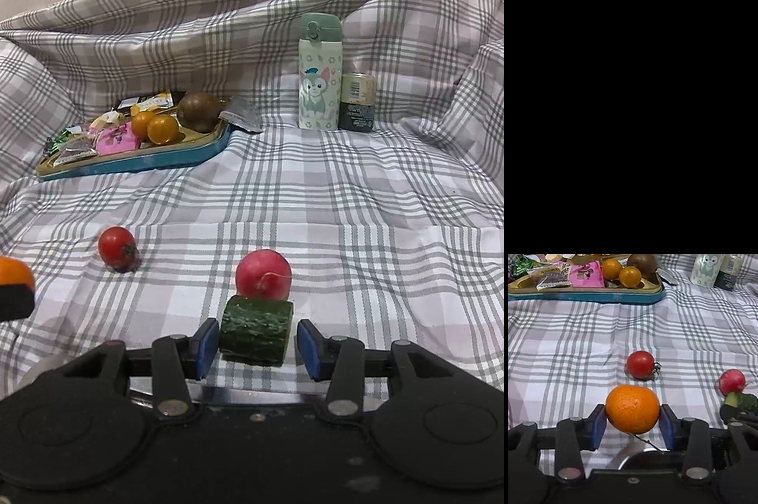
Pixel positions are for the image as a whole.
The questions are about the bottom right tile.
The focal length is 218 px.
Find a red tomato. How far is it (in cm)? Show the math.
Position in the image: (640, 365)
Opposite edges: (631, 377), (652, 356)
Span in pixels = √((652 − 631)² + (377 − 356)²) = 30 px
True span ≈ 3.6 cm
Depth = focal length × true span ÷ span in pixels = 218 × 3.6 ÷ 30 = 26.2 cm
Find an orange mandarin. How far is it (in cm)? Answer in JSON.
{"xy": [632, 409], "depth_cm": 13.5}
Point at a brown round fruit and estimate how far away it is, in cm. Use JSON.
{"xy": [642, 261], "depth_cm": 38.5}
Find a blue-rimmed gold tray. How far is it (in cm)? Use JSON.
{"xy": [586, 295], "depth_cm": 35.2}
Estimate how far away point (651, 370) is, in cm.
26.0
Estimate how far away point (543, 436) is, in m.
0.089
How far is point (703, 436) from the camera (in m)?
0.086
